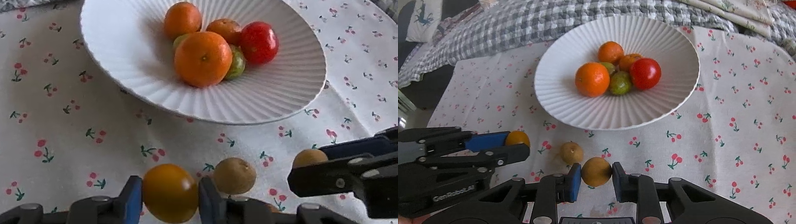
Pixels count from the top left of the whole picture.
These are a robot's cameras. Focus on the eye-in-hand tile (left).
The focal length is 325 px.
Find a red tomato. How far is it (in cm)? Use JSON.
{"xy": [259, 41], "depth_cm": 26.0}
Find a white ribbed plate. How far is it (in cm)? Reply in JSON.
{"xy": [131, 6], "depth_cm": 28.6}
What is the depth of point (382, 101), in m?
0.30
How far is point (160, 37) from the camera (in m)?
0.29
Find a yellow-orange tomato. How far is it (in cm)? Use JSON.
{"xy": [170, 193], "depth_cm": 14.2}
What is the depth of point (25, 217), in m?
0.09
